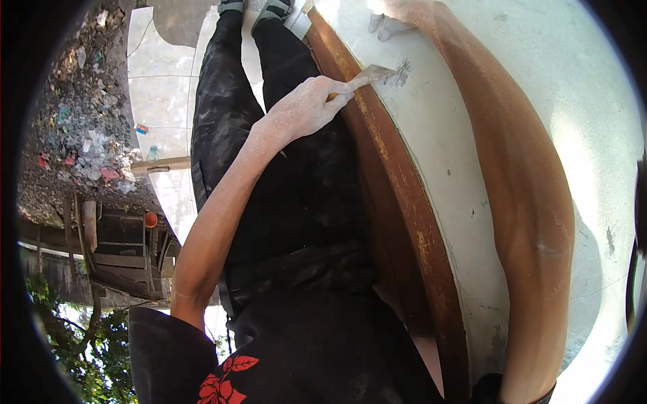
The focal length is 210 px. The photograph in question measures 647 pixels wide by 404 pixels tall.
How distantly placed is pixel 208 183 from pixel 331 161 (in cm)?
21.6

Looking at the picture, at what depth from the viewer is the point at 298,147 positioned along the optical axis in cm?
34.0

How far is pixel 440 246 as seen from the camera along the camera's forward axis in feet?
0.738

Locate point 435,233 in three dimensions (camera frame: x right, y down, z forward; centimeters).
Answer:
(12.4, 3.3, 23.2)

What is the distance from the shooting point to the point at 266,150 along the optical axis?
0.220 metres

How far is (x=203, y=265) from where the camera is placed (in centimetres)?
20.3

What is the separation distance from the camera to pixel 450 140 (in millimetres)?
207

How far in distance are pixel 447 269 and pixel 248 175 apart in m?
0.257

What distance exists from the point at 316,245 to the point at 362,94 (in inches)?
10.64

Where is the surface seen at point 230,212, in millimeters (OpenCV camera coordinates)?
(-120, 7, 218)

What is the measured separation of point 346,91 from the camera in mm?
248

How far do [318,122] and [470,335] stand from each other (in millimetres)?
326

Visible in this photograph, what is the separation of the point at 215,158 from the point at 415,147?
30.6cm

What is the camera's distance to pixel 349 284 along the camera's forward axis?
1.014ft

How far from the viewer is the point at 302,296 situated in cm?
26.5

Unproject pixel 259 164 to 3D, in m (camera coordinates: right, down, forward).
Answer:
(-0.085, -0.048, 0.221)

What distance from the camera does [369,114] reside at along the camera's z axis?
0.315 meters
